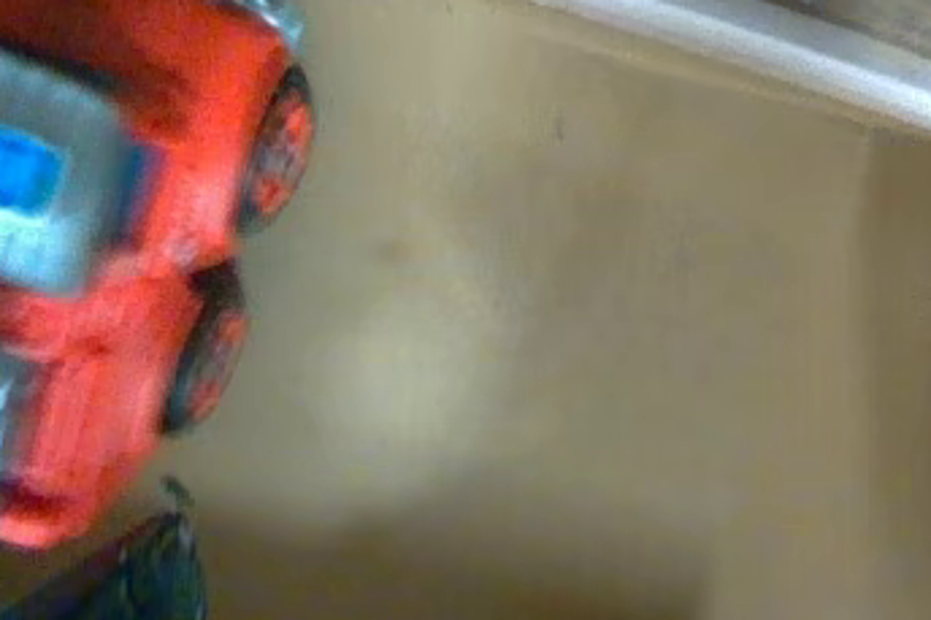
**Question:** is the red toy truck down or up from the small black wheel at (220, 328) in the photo? one word answer
**Answer:** up

**Question:** If the small black wheel stays put, does the red toy truck need a nudge closer to the camera or farther from the camera to meet it?
**Answer:** farther

**Question:** Is a rightward move of the small black wheel required to bring it in line with the stationary gripper?
**Answer:** yes

**Question:** Based on the image, should the gripper go right or left to steer clear of the red toy truck?
**Answer:** right

